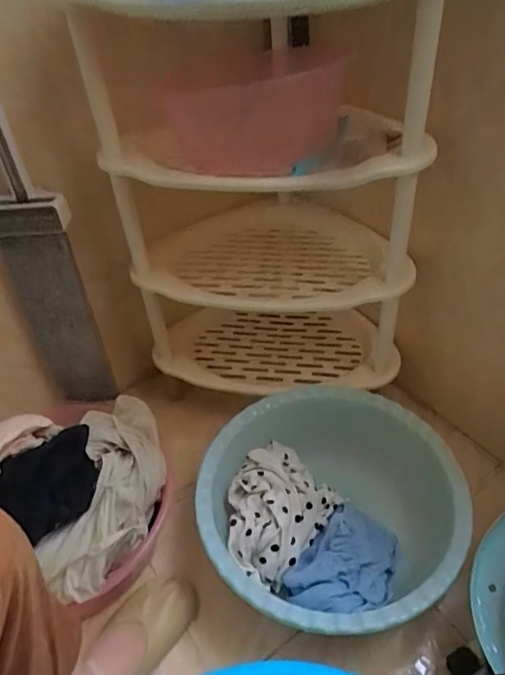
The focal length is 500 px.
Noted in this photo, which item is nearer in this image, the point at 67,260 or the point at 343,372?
the point at 67,260

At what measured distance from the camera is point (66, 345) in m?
0.874

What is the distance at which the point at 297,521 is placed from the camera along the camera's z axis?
0.712 meters

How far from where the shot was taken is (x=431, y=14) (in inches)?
21.35

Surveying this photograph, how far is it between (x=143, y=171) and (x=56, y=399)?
462 mm

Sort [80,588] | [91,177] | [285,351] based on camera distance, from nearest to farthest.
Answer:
[80,588] < [91,177] < [285,351]

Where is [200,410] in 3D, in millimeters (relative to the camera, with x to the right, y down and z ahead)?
(-101, 144, 978)

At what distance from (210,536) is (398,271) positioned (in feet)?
1.515

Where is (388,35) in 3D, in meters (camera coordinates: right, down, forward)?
(0.177, -0.393, 0.649)

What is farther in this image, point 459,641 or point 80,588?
point 459,641

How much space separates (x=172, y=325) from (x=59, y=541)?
0.503 m

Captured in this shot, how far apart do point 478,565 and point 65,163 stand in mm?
883

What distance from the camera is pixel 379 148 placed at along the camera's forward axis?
651 millimetres

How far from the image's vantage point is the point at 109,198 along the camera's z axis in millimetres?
950

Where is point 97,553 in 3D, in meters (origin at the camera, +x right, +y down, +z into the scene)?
(-0.178, 0.248, 0.573)

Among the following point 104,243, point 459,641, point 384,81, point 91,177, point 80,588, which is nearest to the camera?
point 80,588

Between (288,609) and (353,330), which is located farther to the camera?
(353,330)

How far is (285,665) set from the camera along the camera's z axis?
0.499 metres

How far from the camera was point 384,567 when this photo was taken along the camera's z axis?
67.2cm

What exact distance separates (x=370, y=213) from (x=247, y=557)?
62.9cm

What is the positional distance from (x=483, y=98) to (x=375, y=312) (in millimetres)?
363

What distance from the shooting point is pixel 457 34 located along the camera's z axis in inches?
22.12

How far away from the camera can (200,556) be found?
0.794 metres
